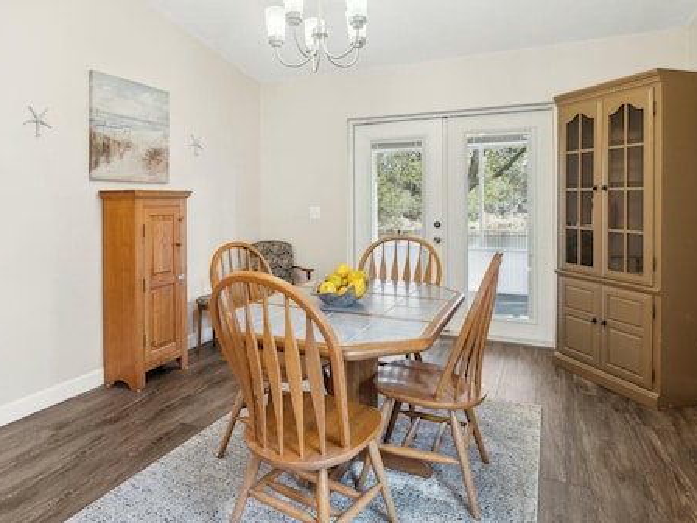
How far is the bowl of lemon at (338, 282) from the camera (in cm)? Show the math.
Edge pixels: (317, 286), (367, 285)
True size ≈ 22.5 cm
Size in the image = √((367 − 317)² + (286 − 285)²) = 50 px
Focal length ≈ 490 px
Distance from the camera = focal length × true size / size in the image = 490 × 22.5 / 50 = 220.5 cm
